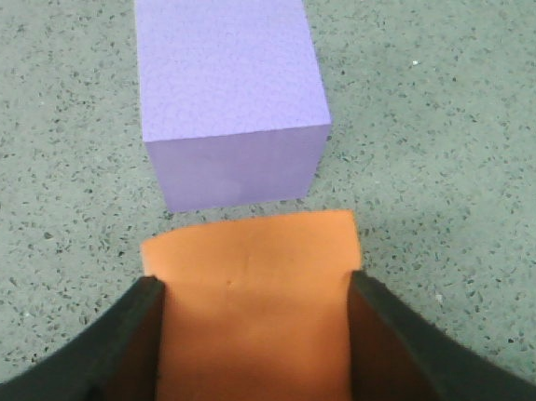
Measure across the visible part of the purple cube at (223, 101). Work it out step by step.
True size ≈ 6.0 cm
Edges: (141, 106), (325, 95)
Size in pixels = √((325 - 141)² + (106 - 95)²) = 184 px
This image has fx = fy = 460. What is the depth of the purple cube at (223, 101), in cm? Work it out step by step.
Depth = focal length × true size / size in pixels = 460 × 6.0 / 184 = 15.0 cm
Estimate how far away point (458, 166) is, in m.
0.21
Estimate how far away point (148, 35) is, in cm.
15.9
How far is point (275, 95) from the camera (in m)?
0.15
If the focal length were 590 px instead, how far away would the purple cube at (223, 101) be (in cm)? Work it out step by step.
Depth = focal length × true size / size in pixels = 590 × 6.0 / 184 = 19.2 cm
